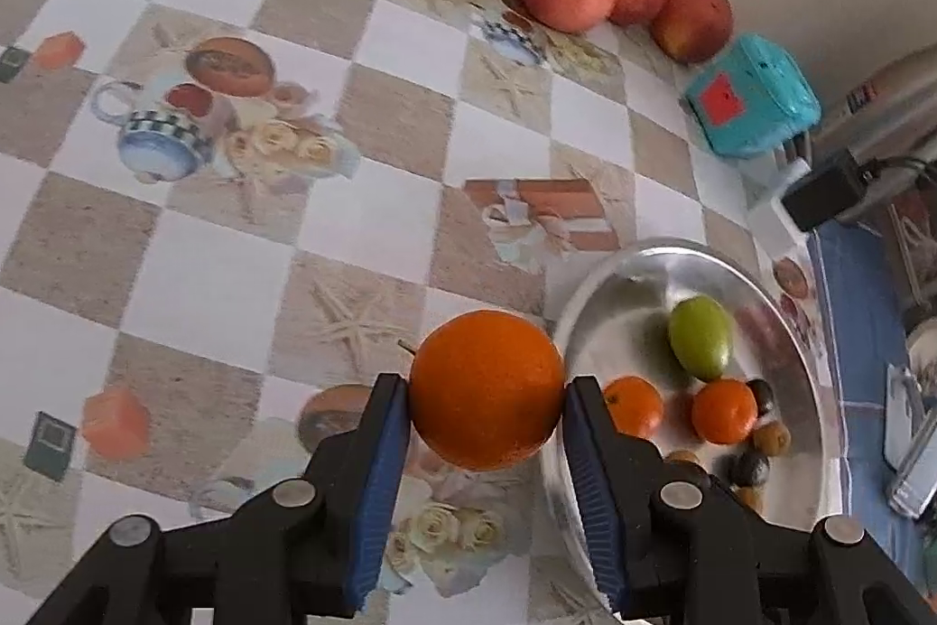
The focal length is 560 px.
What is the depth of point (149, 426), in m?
0.186
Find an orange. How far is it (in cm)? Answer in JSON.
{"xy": [487, 379], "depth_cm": 10.8}
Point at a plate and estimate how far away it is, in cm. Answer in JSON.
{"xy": [613, 322], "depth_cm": 30.9}
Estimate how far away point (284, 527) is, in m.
0.067
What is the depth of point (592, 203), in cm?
34.4
